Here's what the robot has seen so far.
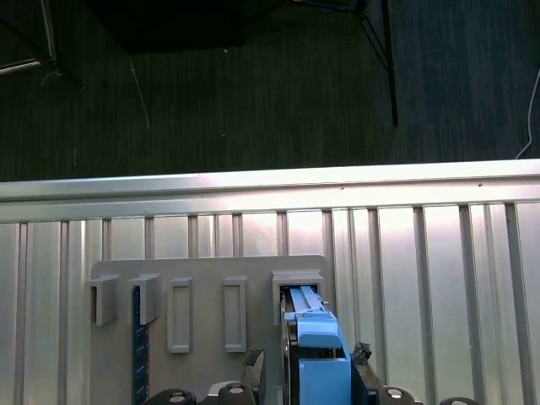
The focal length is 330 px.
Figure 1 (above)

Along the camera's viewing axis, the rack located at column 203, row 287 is 0.281m out.
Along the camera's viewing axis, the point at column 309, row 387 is 0.130m out.
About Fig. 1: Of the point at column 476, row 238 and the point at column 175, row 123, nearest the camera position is the point at column 476, row 238.
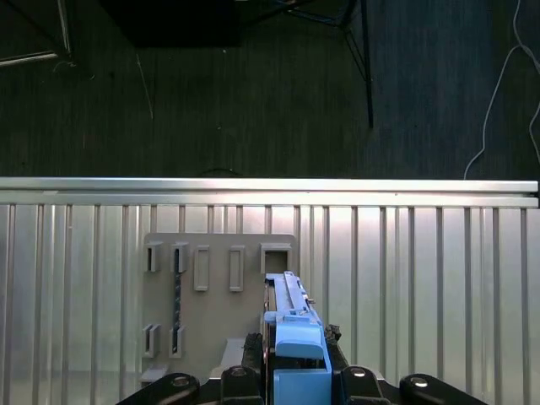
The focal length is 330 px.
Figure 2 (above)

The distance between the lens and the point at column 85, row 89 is 1.264m.
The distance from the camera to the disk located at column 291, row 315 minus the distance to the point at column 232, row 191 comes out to -0.312m.
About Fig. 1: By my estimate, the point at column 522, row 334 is 0.277m from the camera.
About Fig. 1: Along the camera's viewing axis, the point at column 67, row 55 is 1.162m out.
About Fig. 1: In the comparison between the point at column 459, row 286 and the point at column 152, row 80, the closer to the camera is the point at column 459, row 286.
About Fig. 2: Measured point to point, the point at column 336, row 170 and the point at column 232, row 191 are 0.860m apart.
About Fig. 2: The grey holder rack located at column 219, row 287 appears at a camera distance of 0.443m.
